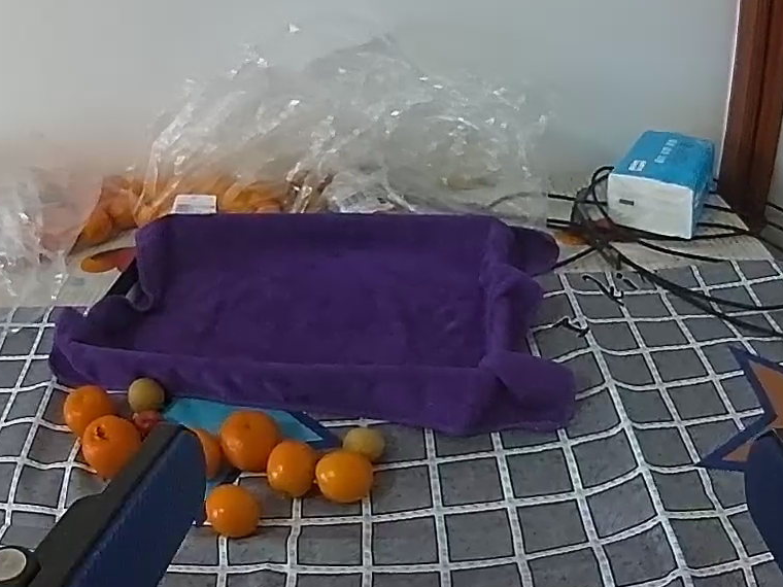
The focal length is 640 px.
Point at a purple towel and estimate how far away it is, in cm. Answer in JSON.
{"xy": [335, 316], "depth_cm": 49.9}
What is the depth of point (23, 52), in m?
0.583
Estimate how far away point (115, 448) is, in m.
0.342
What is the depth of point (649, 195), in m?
0.600
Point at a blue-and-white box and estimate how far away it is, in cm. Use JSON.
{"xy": [660, 181], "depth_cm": 58.9}
